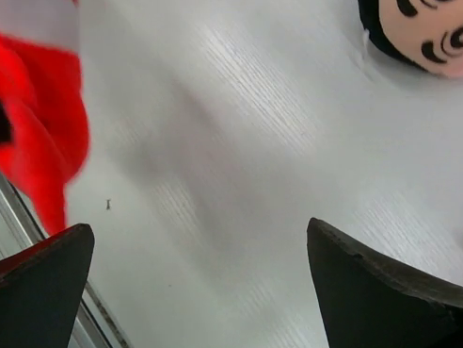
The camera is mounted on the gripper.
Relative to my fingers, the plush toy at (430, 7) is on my right.
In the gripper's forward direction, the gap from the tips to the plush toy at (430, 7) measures 6.9 in.
